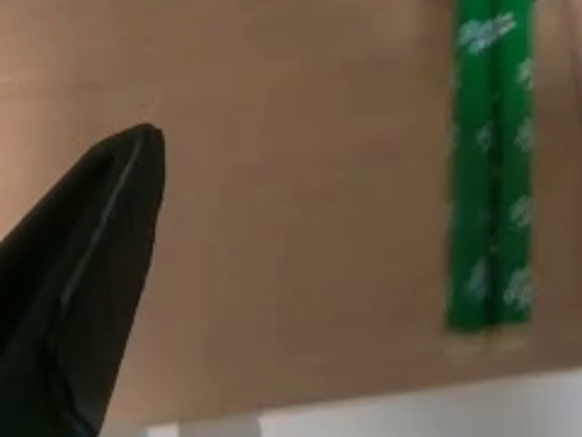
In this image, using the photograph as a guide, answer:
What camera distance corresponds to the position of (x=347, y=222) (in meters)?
0.167

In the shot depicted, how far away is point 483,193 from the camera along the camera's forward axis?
149 mm

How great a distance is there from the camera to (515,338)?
15.6 cm

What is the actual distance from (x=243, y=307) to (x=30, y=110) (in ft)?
0.220

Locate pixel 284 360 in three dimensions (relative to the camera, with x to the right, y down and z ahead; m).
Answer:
(-0.001, 0.029, 0.169)

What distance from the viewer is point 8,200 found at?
0.188 m

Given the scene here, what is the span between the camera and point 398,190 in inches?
6.51

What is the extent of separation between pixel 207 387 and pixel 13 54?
0.087 metres

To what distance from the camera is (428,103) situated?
165mm

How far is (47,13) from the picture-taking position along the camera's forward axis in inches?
7.40

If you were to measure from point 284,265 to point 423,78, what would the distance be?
0.162 ft

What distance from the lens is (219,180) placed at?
0.175 meters

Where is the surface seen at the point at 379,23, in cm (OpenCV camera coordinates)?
(1.9, -4.2, 16.9)

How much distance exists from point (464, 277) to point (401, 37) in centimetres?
5.4

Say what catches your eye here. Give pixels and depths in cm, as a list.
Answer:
- chopsticks (498, 103): 15.1 cm
